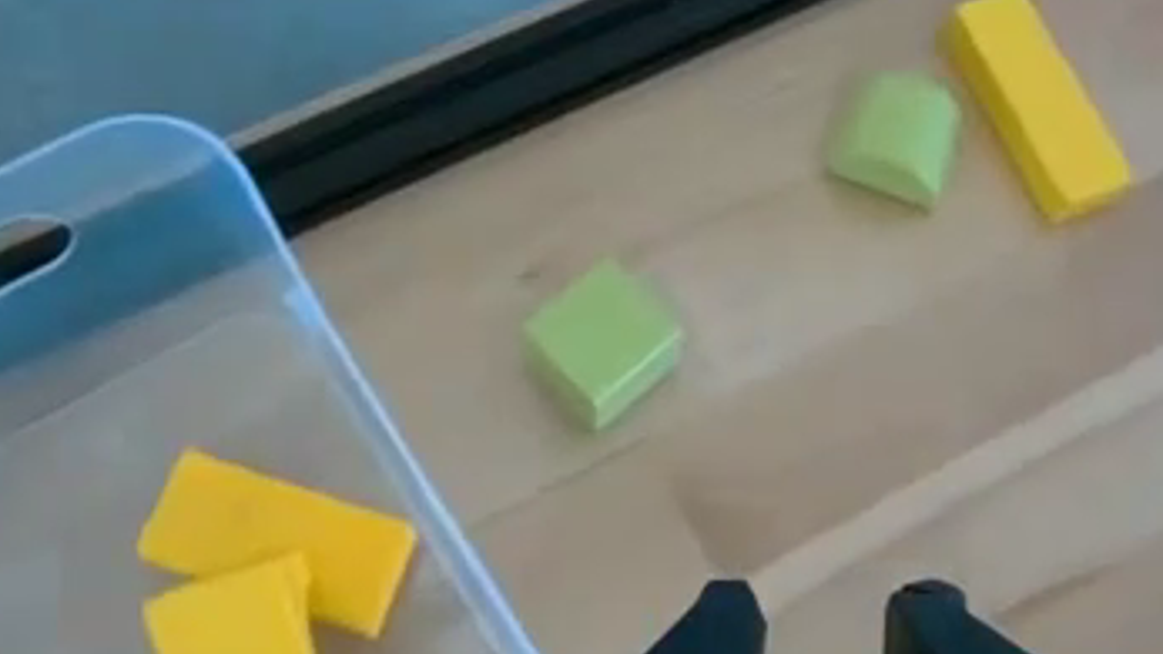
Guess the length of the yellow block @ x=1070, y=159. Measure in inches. 2.9 inches
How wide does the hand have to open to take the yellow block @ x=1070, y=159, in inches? 1.1 inches
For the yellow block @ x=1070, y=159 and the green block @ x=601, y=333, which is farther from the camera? The yellow block
